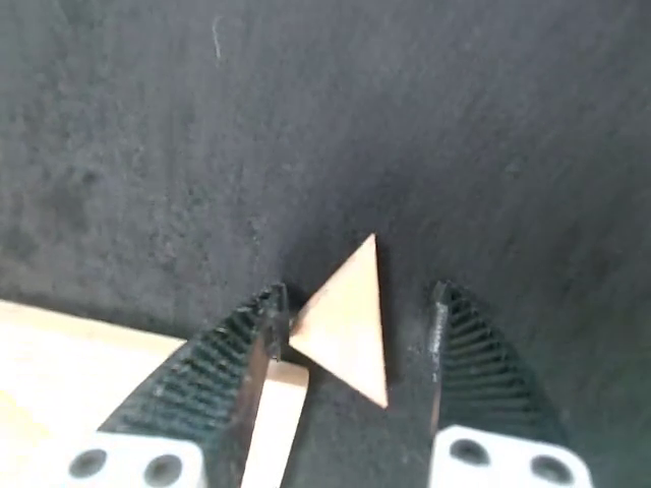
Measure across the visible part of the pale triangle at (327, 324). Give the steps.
Physical size ≈ 2.3 cm
Edge pixels: (292, 327), (380, 321)
Size in the image = √((380 − 292)² + (327 − 321)²) = 88 px
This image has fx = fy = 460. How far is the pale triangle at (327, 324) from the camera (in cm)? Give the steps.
Distance from the camera = focal length × physical size / size in the image = 460 × 2.3 / 88 = 12.0 cm
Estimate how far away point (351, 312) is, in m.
0.119
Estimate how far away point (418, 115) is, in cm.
10.3
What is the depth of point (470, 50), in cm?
9.7
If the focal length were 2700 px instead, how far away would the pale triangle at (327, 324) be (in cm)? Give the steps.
Distance from the camera = focal length × physical size / size in the image = 2700 × 2.3 / 88 = 70.6 cm
